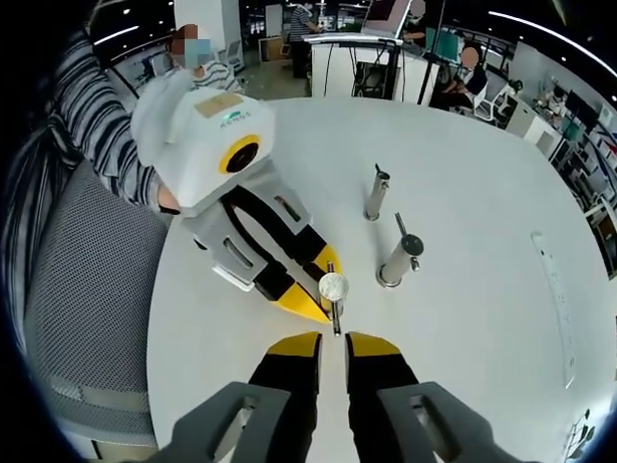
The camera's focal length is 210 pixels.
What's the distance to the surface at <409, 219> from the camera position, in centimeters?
23.6 cm.
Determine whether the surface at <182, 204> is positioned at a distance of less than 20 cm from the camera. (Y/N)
Y.
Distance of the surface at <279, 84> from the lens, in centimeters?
256.9 cm.
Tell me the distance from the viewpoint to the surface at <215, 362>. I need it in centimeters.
15.6 cm.
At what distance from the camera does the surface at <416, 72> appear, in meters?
1.306 m.
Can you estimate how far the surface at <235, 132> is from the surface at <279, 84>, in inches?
129.4 in.
